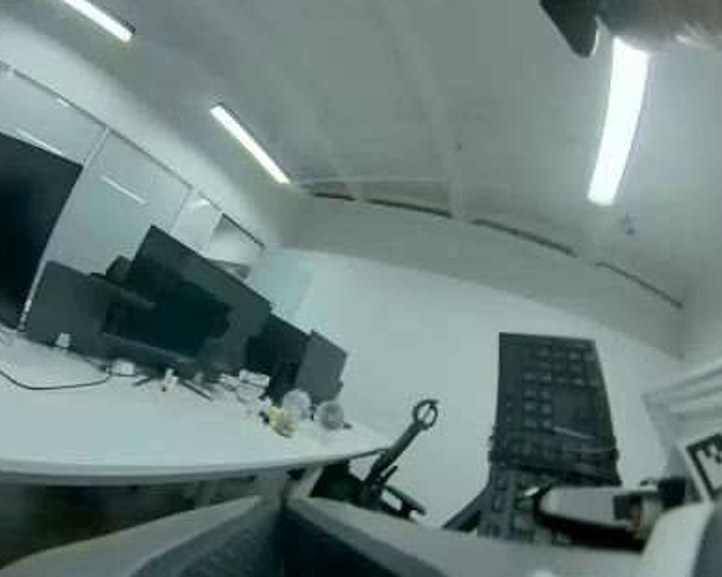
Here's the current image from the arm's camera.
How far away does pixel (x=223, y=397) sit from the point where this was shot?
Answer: 100 centimetres.
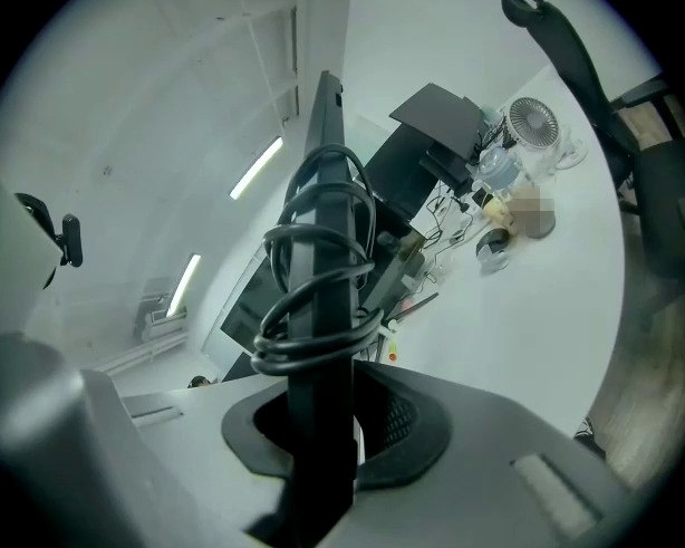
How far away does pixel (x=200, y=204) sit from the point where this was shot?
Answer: 227 centimetres.
